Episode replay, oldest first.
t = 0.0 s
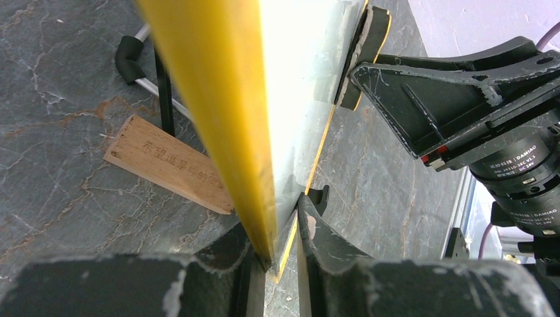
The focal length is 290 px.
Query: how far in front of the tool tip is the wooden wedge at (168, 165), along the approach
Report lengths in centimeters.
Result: Close to 1.5cm.
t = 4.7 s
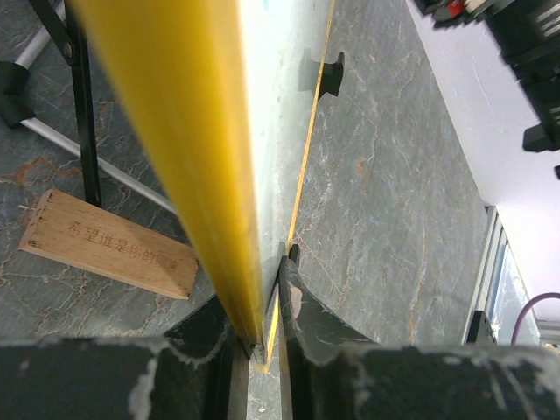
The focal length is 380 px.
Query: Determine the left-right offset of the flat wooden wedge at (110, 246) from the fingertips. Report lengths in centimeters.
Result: Just about 6.5cm to the left.
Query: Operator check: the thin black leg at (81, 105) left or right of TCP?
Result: Confirmed: left.
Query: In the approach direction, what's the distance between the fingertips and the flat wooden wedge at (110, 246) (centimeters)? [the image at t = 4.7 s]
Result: 1.0cm more.
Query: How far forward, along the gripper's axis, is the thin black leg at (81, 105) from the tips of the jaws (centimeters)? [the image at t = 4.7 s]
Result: Around 6.3cm to go.
